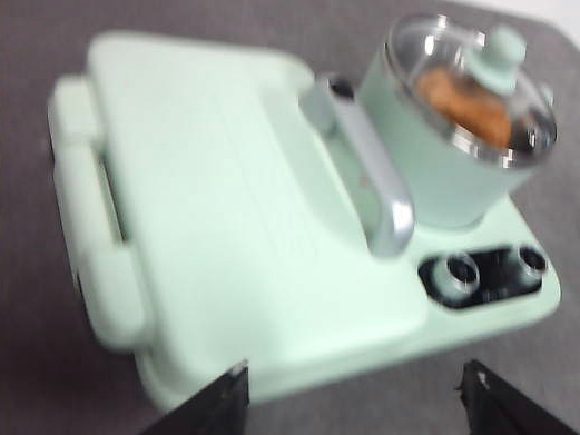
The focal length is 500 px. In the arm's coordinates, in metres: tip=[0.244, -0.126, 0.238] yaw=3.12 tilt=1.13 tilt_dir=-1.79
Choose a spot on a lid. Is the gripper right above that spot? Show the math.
Lid: pixel (515, 57)
Spot straight below the gripper: below the image
Gap right in the image ≈ 0.130 m
Gap up in the image ≈ 0.292 m
Image right, in the arm's axes = (cos(yaw), sin(yaw)) = (cos(3.12), sin(3.12)) = (-1.000, 0.022)
Image up, in the arm's axes = (-sin(yaw), cos(yaw)) = (-0.022, -1.000)
Move = gap right · image right + gap up · image up = 0.130 · (-1.000, 0.022) + 0.292 · (-0.022, -1.000) = (-0.136, -0.289) m
Target = tip + move = (0.244, -0.126) + (-0.136, -0.289) = (0.108, -0.415) m
Distance to move = √((-0.136)² + (-0.289)²) = 0.319 m
Lined up (within 0.02 m)? 0.319 ≥ 0.02, so no
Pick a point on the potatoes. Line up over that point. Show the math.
Potatoes: pixel (465, 101)
Spot straight below the gripper: below the image
Gap right in the image ≈ 0.114 m
Gap up in the image ≈ 0.287 m
Image right, in the arm's axes = (cos(yaw), sin(yaw)) = (cos(3.12), sin(3.12)) = (-1.000, 0.022)
Image up, in the arm's axes = (-sin(yaw), cos(yaw)) = (-0.022, -1.000)
Move = gap right · image right + gap up · image up = 0.114 · (-1.000, 0.022) + 0.287 · (-0.022, -1.000) = (-0.120, -0.284) m
Target = tip + move = (0.244, -0.126) + (-0.120, -0.284) = (0.124, -0.410) m
Distance to move = √((-0.120)² + (-0.284)²) = 0.308 m
Lined up before the move (within 0.02 m)? 0.308 ≥ 0.02, so no
